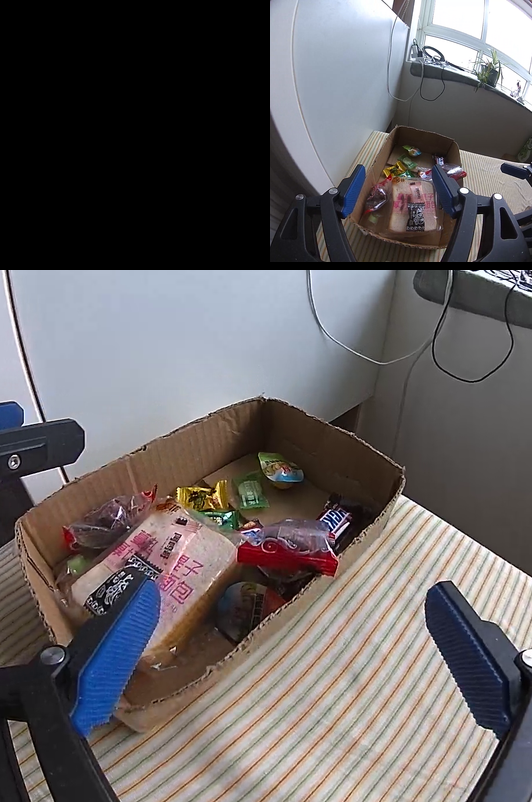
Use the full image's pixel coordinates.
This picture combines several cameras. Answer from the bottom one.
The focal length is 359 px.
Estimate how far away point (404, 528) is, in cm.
30.4
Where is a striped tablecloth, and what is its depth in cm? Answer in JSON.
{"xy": [347, 699], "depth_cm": 19.6}
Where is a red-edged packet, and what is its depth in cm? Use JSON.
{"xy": [288, 550], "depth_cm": 19.4}
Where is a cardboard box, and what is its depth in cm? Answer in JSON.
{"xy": [358, 545], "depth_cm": 22.0}
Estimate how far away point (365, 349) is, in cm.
62.3
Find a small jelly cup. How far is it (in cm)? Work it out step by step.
Position in the image: (282, 472)
Opposite edges: (258, 457), (299, 483)
Size in pixels = sqrt((299 - 258)**2 + (483 - 457)**2) = 49 px
Real size ~ 4.4 cm
Distance = focal length * real size / size in pixels = 359 * 4.4 / 49 = 32.2 cm
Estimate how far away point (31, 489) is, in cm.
25.9
